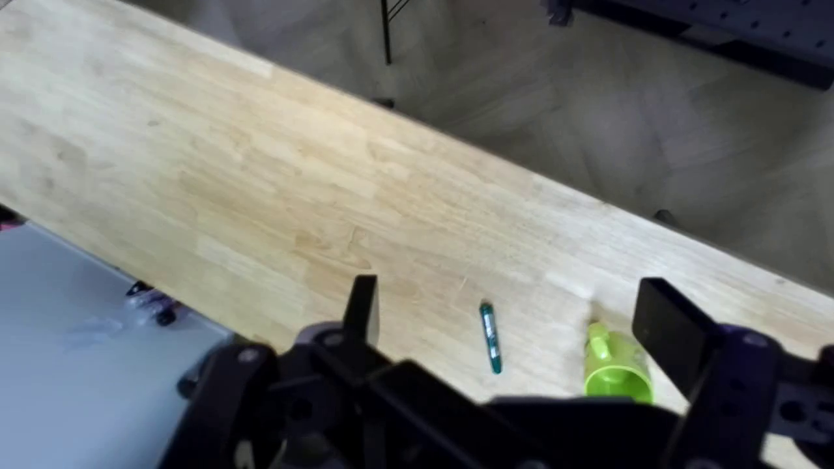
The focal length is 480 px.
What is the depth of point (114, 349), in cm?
160.3
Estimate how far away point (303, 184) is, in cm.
78.3
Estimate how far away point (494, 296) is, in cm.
73.1
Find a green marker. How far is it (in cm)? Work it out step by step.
Location: (487, 314)
Endpoints: (484, 300), (499, 373)
Size in pixels = sqrt((499 - 484)^2 + (373 - 300)^2) = 75 px
Physical size: about 12.1 cm
Distance = focal length * physical size / size in pixels = 480 * 12.1 / 75 = 77.4 cm
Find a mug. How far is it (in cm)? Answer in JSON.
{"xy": [615, 354], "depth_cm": 62.4}
